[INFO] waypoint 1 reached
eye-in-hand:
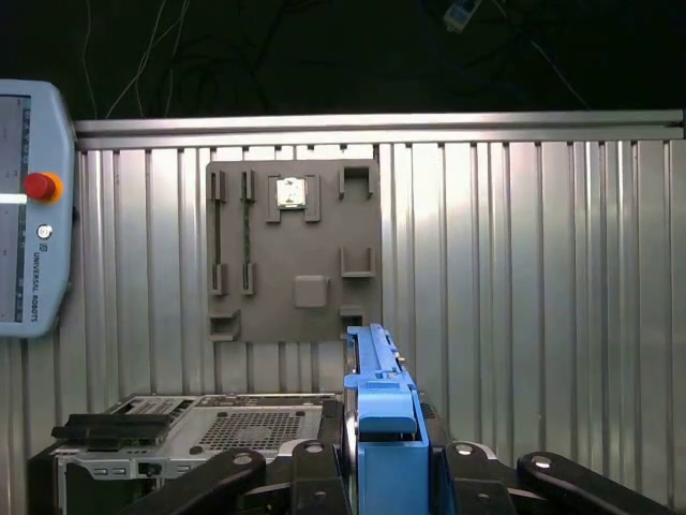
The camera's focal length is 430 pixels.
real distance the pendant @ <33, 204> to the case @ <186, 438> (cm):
32.5
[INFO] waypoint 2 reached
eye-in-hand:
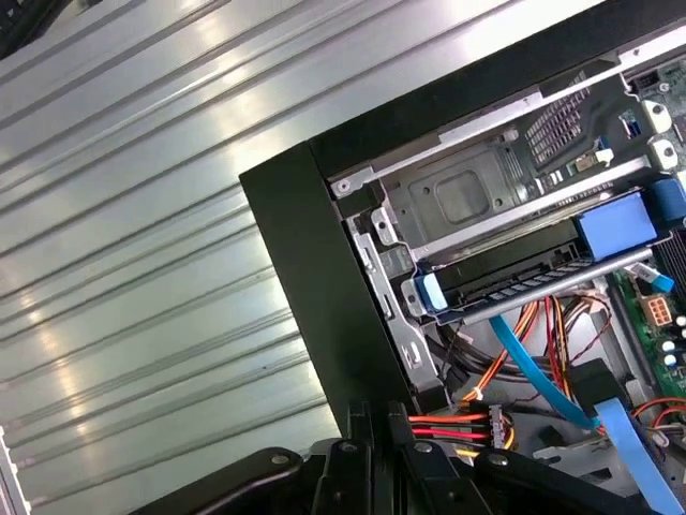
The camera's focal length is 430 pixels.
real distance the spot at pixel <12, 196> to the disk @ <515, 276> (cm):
46.4
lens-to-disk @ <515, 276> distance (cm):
19.0
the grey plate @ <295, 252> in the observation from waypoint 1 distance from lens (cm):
51.1
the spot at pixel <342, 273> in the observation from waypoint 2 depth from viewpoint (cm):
18.3
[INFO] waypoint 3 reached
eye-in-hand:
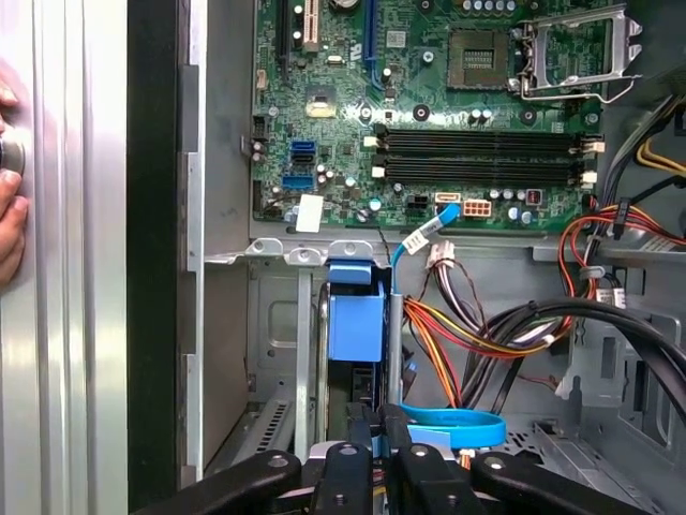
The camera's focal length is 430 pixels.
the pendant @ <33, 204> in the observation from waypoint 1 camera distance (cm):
48.0
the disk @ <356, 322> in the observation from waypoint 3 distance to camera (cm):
16.9
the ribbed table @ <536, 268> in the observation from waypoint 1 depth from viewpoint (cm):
52.2
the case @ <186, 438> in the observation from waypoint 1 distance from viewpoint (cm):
38.5
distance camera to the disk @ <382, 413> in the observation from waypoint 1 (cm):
12.0
